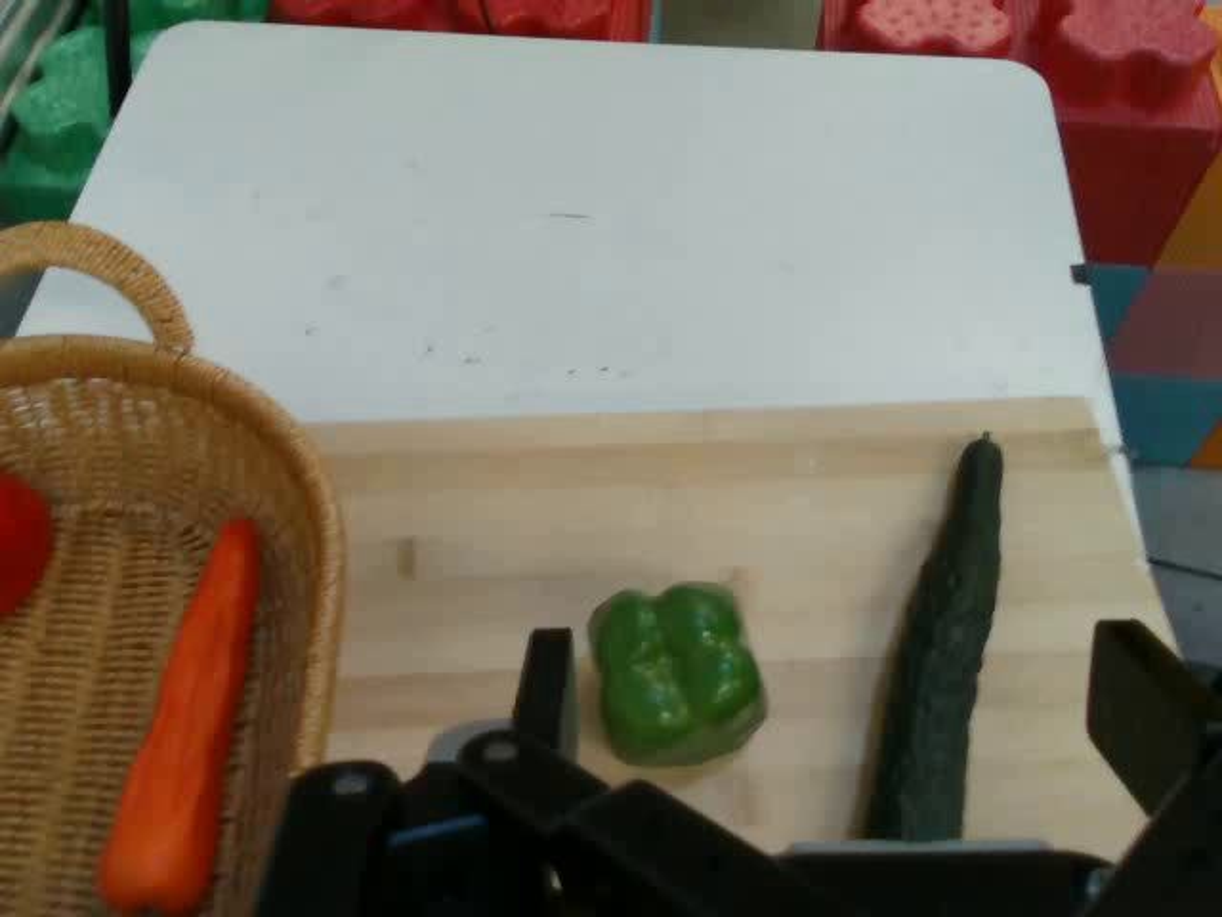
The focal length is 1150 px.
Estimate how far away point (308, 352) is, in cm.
59.8
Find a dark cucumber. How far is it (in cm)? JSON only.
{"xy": [940, 658], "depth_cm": 47.6}
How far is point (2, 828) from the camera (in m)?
0.453
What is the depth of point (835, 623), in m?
0.503
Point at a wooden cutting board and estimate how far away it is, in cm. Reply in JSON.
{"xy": [571, 514], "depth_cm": 53.4}
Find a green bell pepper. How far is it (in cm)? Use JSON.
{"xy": [673, 673], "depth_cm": 41.5}
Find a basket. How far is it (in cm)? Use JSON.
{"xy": [289, 499], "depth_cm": 48.9}
